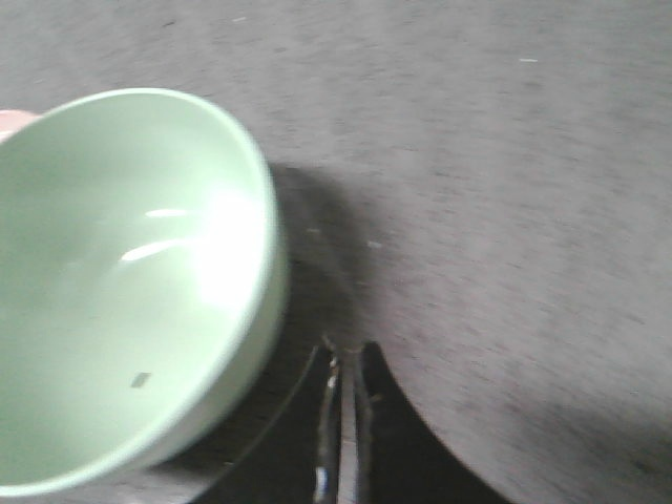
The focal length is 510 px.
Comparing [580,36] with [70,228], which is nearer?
[70,228]

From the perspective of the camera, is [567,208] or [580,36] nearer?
[567,208]

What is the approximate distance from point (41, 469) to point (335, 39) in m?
0.34

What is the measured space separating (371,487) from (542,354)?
20.9 centimetres

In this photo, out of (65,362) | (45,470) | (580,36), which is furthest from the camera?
(580,36)

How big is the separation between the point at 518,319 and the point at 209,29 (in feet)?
1.17

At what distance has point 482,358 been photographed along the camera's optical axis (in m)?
0.26

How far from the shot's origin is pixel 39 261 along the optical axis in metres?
0.29

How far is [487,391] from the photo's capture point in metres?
0.25

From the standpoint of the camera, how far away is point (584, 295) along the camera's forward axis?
0.26 m

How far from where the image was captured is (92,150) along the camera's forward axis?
279mm

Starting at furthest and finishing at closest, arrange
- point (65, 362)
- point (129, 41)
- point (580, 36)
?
1. point (129, 41)
2. point (580, 36)
3. point (65, 362)

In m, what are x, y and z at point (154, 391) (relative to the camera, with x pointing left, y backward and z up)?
(0.098, -0.273, -0.079)

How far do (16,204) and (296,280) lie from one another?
15.7 cm

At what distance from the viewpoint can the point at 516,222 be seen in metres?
0.29

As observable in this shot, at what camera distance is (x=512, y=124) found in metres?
0.32

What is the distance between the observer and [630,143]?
0.977 feet

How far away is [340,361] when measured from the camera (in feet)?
0.34

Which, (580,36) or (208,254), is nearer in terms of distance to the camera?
(208,254)

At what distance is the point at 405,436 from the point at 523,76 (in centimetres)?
31.8

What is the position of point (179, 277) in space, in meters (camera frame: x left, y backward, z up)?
(0.096, -0.306, -0.022)

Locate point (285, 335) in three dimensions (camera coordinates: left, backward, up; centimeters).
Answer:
(3.1, -28.9, -5.3)

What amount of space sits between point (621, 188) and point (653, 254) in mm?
43
